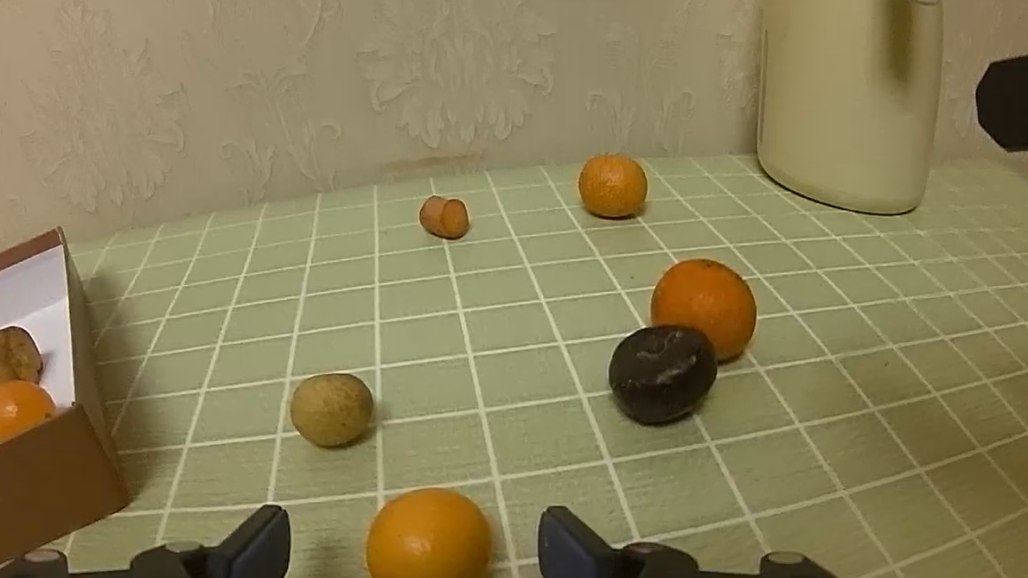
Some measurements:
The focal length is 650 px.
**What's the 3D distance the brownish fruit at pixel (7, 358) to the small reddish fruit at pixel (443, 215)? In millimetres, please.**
Close to 235 millimetres.

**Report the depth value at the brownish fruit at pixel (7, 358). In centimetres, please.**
Maybe 25.8 centimetres.

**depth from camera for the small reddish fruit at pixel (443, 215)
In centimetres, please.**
It's about 34.0 centimetres away.

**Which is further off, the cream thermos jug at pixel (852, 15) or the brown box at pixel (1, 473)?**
Looks like the cream thermos jug.

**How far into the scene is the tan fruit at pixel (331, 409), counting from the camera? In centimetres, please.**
It's roughly 21.2 centimetres from the lens.

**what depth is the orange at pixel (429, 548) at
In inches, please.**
Roughly 6.1 inches from the viewpoint.

